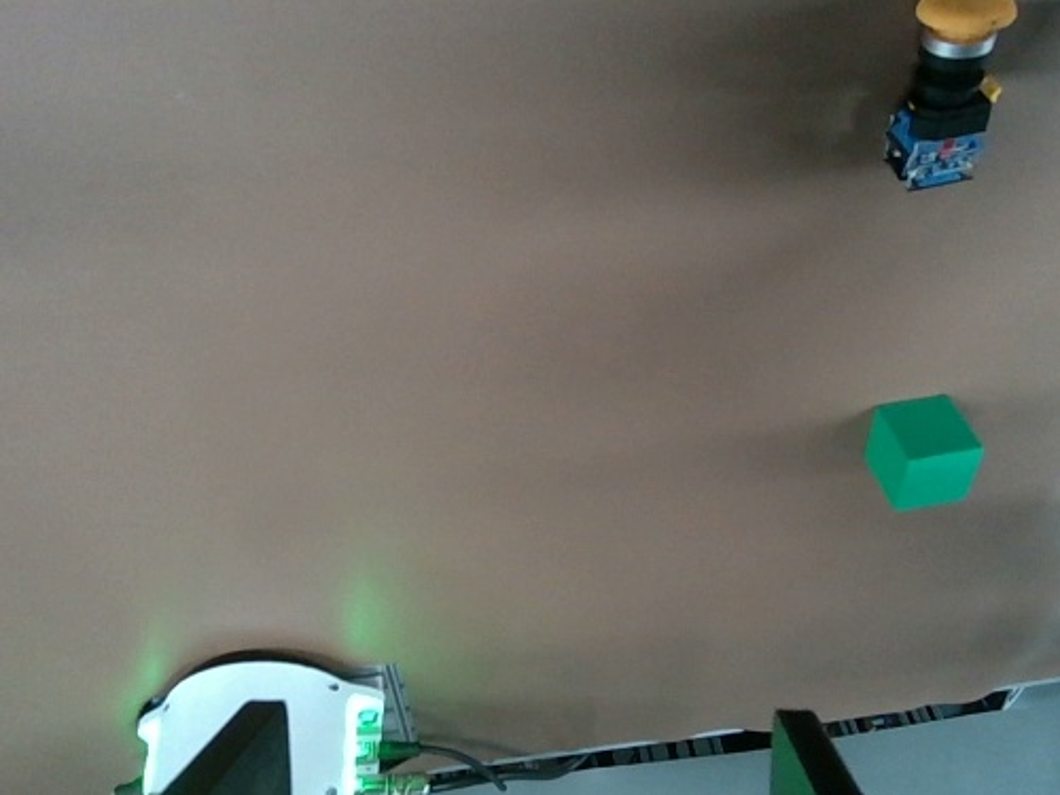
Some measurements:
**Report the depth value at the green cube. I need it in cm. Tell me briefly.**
Close to 49.9 cm.

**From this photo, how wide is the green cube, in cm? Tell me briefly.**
Around 6.9 cm across.

